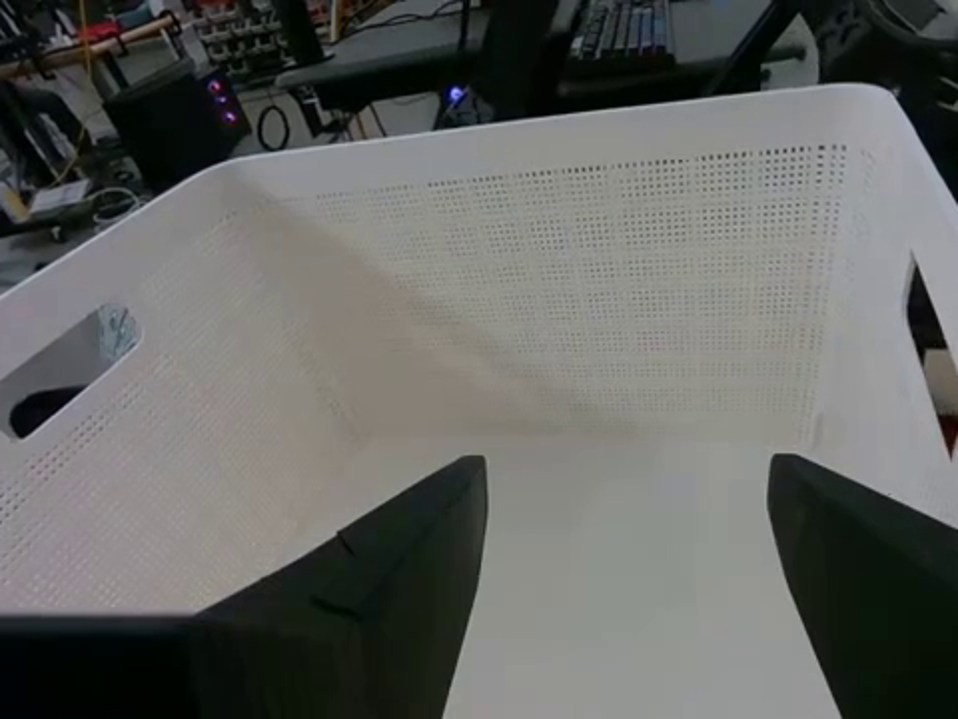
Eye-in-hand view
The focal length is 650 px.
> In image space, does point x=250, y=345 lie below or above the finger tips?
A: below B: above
B: above
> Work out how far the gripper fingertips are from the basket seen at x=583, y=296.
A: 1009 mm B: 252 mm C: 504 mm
B: 252 mm
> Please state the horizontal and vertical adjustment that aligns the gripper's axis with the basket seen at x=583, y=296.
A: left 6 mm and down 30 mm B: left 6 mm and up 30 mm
A: left 6 mm and down 30 mm
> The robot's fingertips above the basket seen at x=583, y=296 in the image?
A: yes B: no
B: no
